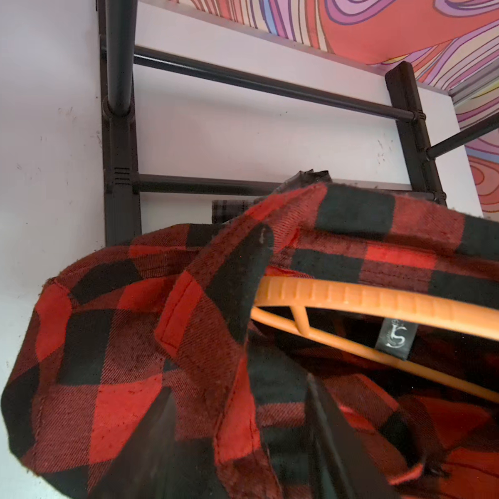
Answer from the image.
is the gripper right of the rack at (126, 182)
yes
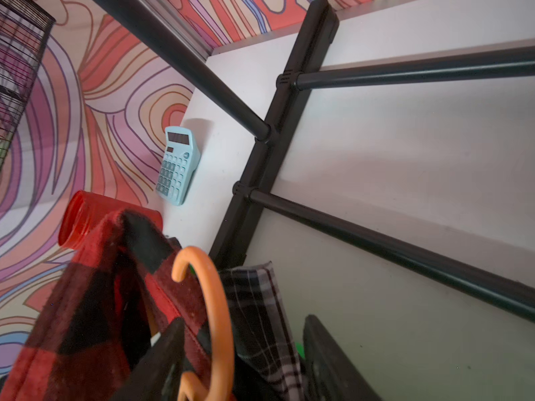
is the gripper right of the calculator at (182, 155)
yes
